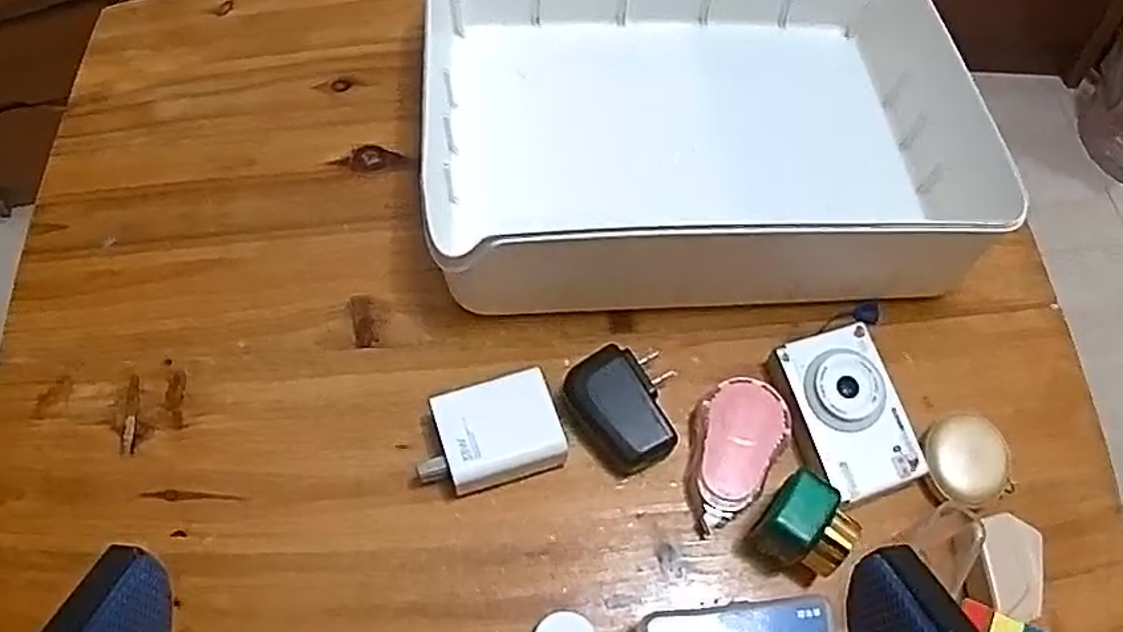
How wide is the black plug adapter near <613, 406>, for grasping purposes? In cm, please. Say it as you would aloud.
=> Four centimetres
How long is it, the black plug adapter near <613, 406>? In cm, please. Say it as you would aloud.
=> Six centimetres
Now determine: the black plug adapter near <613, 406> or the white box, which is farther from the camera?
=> The white box
